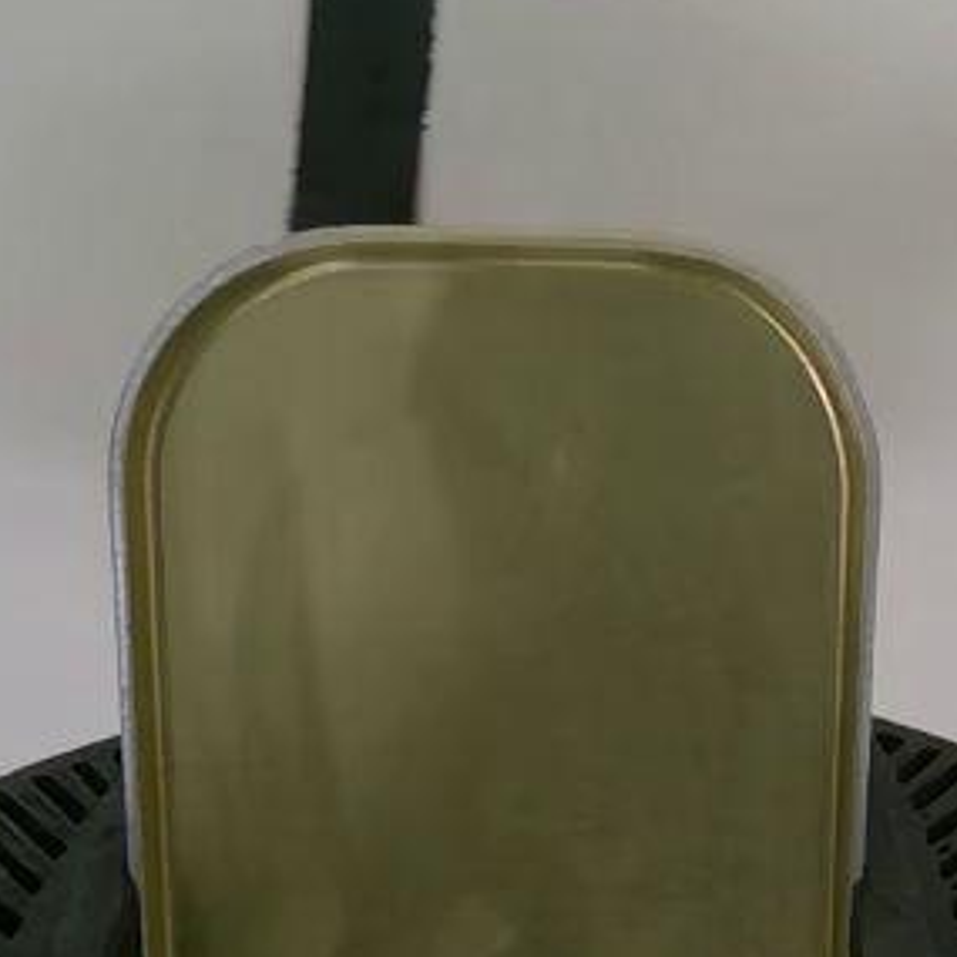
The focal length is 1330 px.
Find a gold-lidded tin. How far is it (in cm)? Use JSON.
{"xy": [495, 522], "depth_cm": 9.2}
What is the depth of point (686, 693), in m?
0.093
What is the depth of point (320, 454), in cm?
9.2
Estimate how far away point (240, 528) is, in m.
0.092
